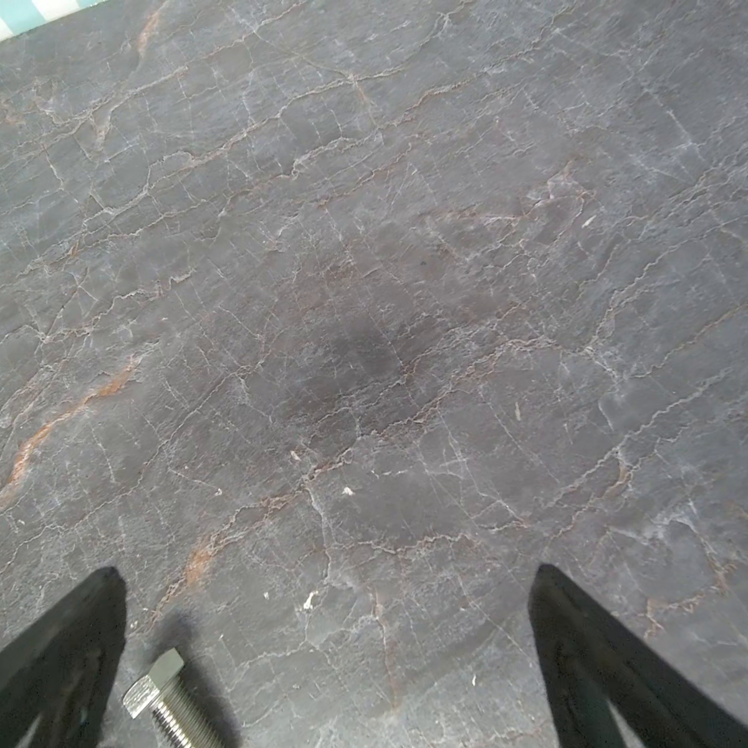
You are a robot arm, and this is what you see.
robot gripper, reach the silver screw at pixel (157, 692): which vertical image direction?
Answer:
down
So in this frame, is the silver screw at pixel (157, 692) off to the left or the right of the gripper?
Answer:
left
